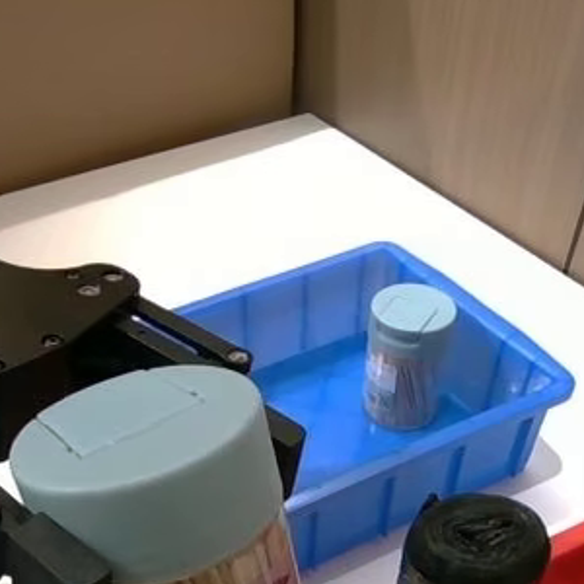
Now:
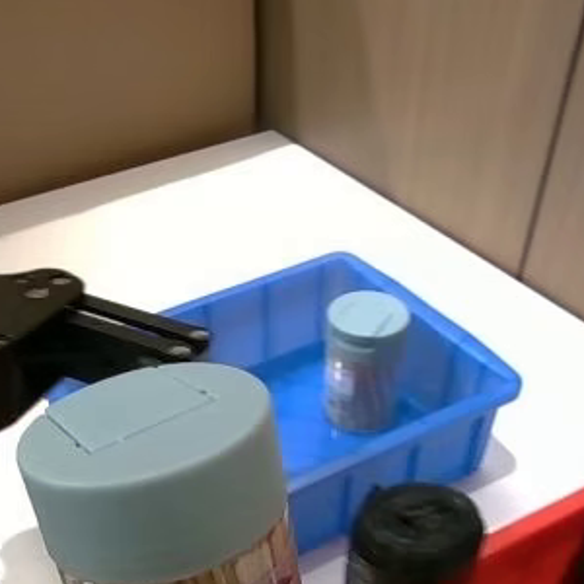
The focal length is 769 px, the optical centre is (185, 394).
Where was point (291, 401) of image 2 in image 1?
[329, 396]
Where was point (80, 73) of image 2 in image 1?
[116, 52]
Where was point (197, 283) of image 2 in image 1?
[232, 271]
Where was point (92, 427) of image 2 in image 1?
moved
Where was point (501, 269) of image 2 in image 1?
[547, 262]
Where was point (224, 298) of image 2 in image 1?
[263, 288]
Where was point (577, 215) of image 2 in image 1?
out of view
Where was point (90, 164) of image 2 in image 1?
[124, 146]
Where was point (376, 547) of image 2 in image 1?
[434, 561]
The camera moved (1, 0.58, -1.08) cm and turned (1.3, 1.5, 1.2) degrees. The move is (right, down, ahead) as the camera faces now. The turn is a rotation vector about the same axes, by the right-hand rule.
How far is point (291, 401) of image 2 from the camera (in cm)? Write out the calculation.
Same point in image 1: (329, 396)
Lens distortion: small
With the camera's turn undone = (329, 396) rotated by (-1.3, -1.5, -1.2) degrees = (308, 411)
Shift in x = 308 - 291 = 17 px
Pixels from centre = 308 - 185 = 123 px
Depth = (focal length × move right - pixels from centre × move ahead) / shift = (769 × 1 - 123 × (-1.08)) / 17 = (769 - (-132.84)) / 17 = 901.84 / 17 = 53.0 cm
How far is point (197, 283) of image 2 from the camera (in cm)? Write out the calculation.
Same point in image 1: (232, 271)
Lens distortion: small
With the camera's turn undone = (232, 271) rotated by (-1.3, -1.5, -1.2) degrees = (209, 288)
Shift in x = 209 - 197 = 12 px
Pixels from centre = 209 - 185 = 24 px
Depth = (focal length × move right - pixels from centre × move ahead) / shift = (769 × 1 - 24 × (-1.08)) / 12 = (769 - (-25.92)) / 12 = 794.92 / 12 = 66.2 cm
